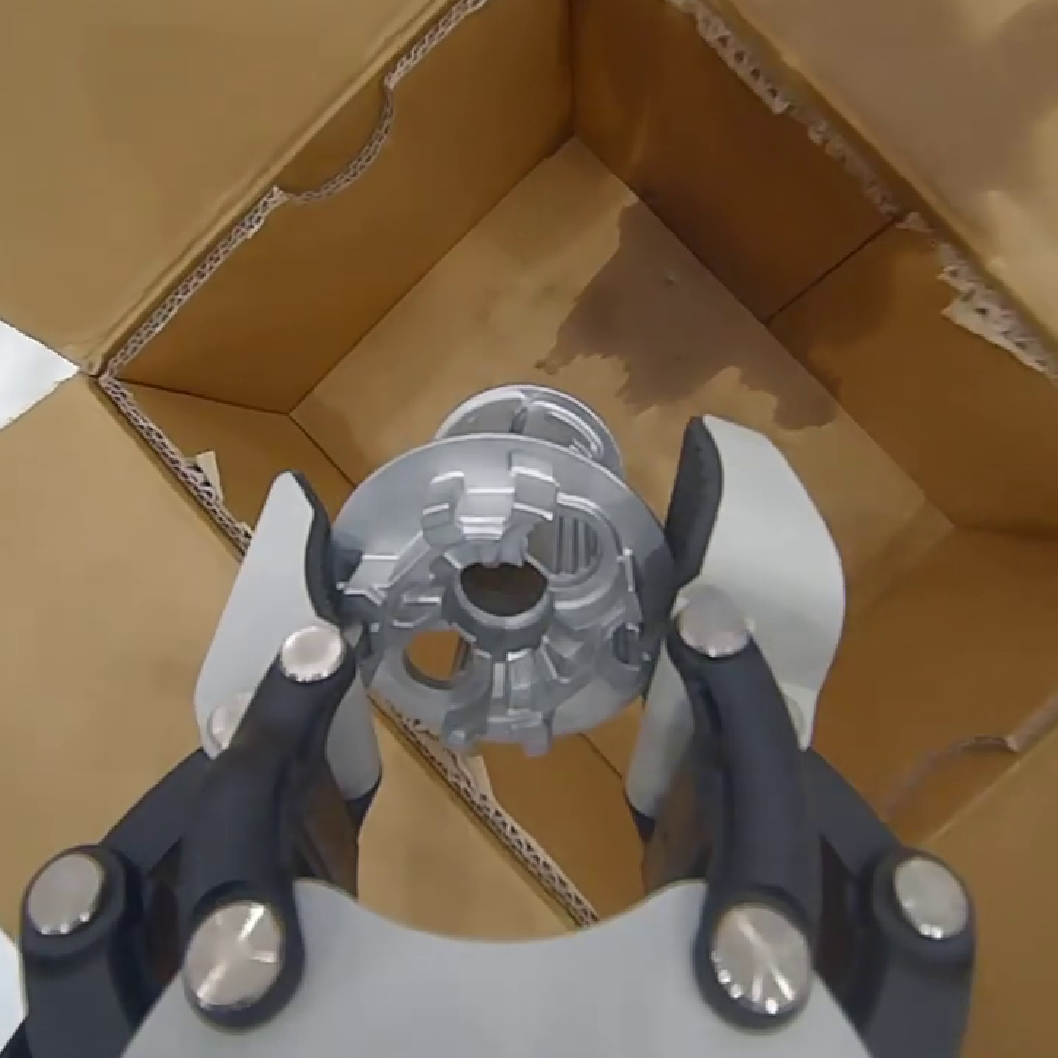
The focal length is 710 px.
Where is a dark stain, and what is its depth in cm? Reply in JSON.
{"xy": [626, 318], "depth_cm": 37.4}
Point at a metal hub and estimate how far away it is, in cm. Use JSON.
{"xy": [510, 533], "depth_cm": 10.3}
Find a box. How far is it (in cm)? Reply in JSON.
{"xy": [918, 110], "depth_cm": 19.5}
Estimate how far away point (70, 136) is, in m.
0.199
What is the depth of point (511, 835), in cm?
22.7
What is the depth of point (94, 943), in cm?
6.3
